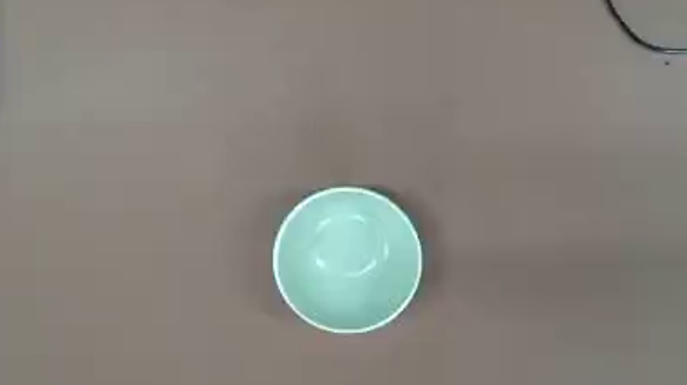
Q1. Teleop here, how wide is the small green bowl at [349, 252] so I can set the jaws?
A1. 0.124 metres

